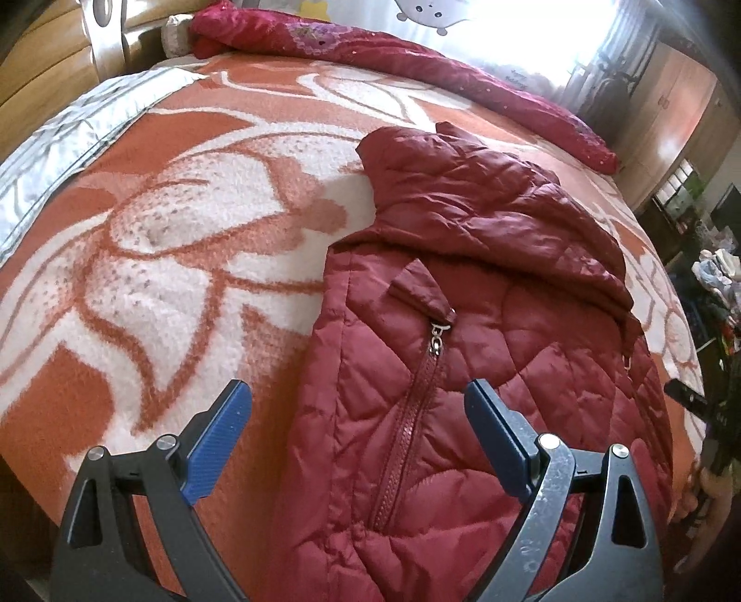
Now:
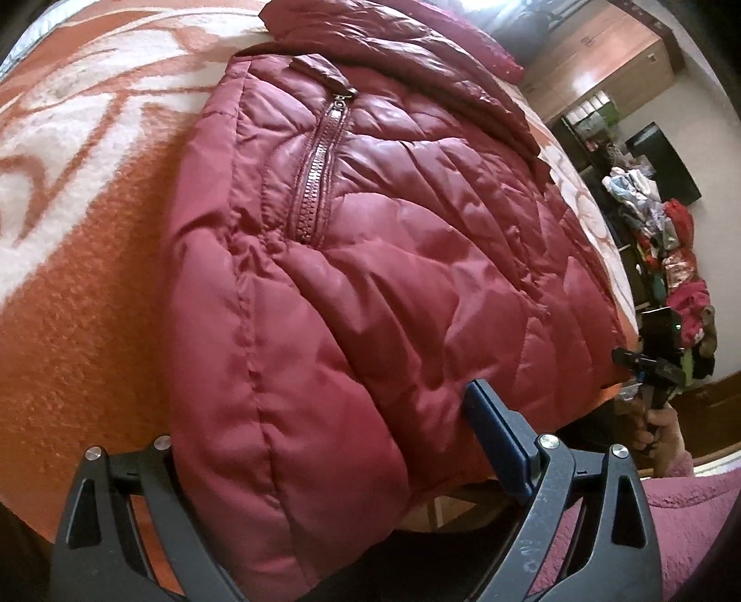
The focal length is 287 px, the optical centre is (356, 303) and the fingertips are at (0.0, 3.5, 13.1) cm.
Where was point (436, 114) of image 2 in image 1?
[533, 324]
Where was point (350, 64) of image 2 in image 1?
[452, 260]
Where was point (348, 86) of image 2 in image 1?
[447, 312]
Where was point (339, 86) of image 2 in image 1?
[438, 314]
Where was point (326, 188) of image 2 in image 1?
[404, 479]
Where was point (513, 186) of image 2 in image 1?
[593, 390]
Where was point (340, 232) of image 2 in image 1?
[405, 526]
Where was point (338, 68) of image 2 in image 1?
[439, 278]
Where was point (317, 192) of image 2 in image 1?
[395, 490]
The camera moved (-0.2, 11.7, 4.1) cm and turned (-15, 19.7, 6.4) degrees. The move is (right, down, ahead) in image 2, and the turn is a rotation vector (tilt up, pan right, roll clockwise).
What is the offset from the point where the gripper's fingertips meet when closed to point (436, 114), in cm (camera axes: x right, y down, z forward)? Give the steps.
Match in image 1: (533, 324)
Lens distortion: too large to triangulate
Estimated depth ≈ 22.1 cm
Right of the camera ≈ 7.6 cm
Down from the camera ≈ -17.8 cm
From the fingertips = (right, down, depth) - fingertips = (7.6, -17.8, 22.1) - (0.0, 3.5, 13.1) = (7.6, -21.3, 9.0) cm
Would closing now pinch that exact spot? no
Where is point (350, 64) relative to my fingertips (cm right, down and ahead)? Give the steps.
Match in image 1: (452, 260)
Lens distortion: too large to triangulate
Estimated depth ≈ 19.8 cm
Right of the camera ≈ -0.5 cm
Down from the camera ≈ -22.3 cm
From the fingertips = (right, down, depth) - fingertips = (-0.5, -22.3, 19.8) - (0.0, 3.5, 13.1) = (-0.5, -25.8, 6.7) cm
Would closing now pinch that exact spot? no
